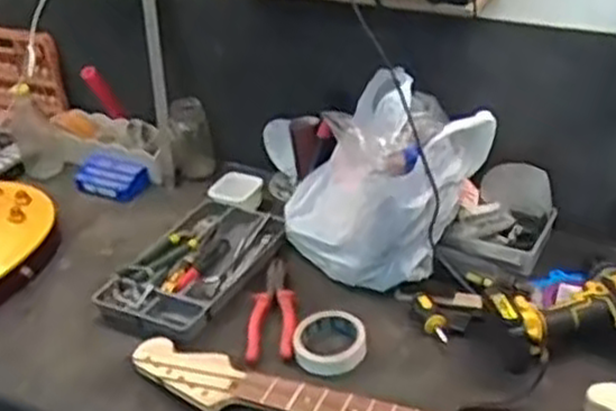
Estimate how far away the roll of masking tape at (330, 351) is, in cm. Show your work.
Edges: (292, 342), (366, 342)
Actual size parallel to the image plane ~ 9.9 cm
Size in the image = 366 - 292 = 74 px
Focal length ~ 810 px
Distance from the camera = focal length * actual size / size in the image = 810 * 9.9 / 74 = 108.4 cm
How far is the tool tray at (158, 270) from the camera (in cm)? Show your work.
Edges: (126, 332), (249, 210)
Actual size parallel to the image plane ~ 25.9 cm
Size in the image = sqrt((249 - 126)**2 + (332 - 210)**2) = 173 px
Distance from the camera = focal length * actual size / size in the image = 810 * 25.9 / 173 = 121.3 cm
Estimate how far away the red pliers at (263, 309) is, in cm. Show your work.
Edges: (272, 261), (256, 363)
Actual size parallel to the image plane ~ 14.4 cm
Size in the image = sqrt((272 - 256)**2 + (363 - 261)**2) = 103 px
Distance from the camera = focal length * actual size / size in the image = 810 * 14.4 / 103 = 113.2 cm
